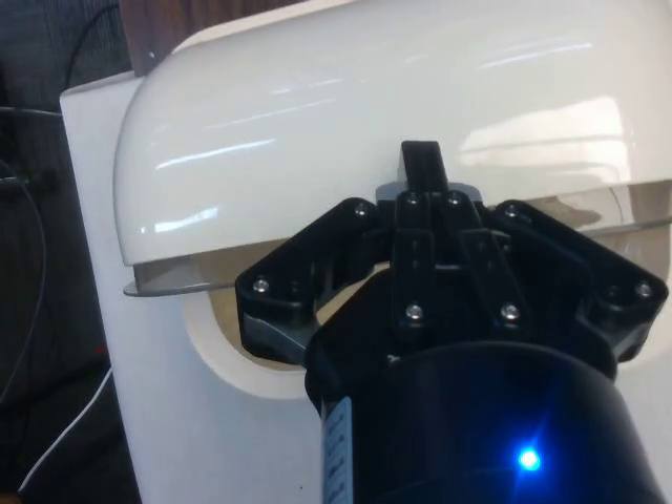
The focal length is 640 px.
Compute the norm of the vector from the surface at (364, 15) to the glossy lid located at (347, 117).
4.2 cm
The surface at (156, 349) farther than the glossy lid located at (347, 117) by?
36.8 cm
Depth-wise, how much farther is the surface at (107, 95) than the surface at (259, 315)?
43.2 cm
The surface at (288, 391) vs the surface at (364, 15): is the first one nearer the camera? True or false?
false
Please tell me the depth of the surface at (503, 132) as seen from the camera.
25.3 cm
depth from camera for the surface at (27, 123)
141.6 cm
